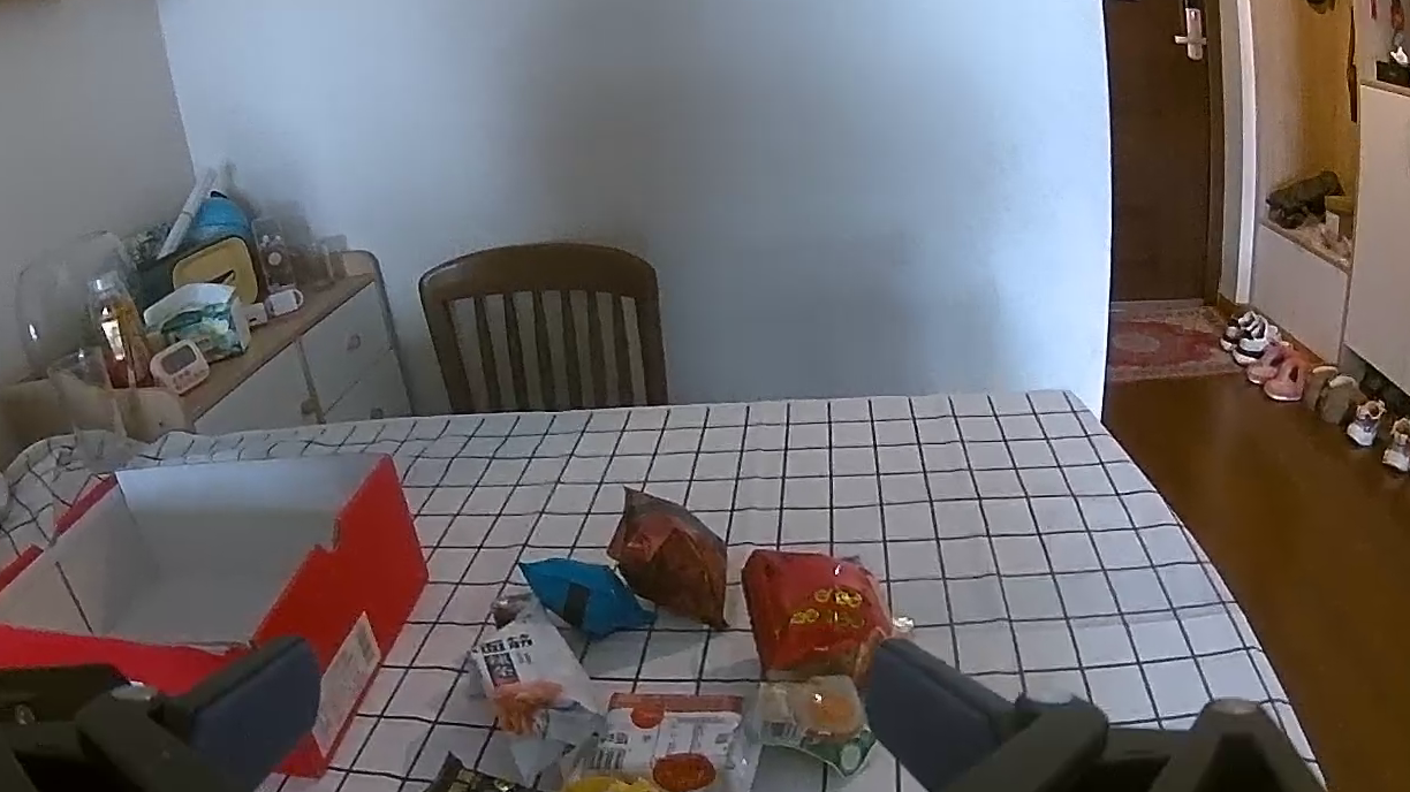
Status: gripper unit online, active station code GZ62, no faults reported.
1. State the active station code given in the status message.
The active station code is GZ62.
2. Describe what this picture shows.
A two-jawed gripper is over a table with a checked cloth, where several snack packets lie beside an open box, with a wooden chair, a cluttered cabinet and a row of shoes in the background.
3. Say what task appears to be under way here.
A gripper seems to be moving packaged snacks between the table and an open box.
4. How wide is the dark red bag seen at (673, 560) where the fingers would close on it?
About 74 millimetres
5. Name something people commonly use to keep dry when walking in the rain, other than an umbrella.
People commonly wear a raincoat to keep dry in the rain.
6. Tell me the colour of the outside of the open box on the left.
The outside of the box is red.
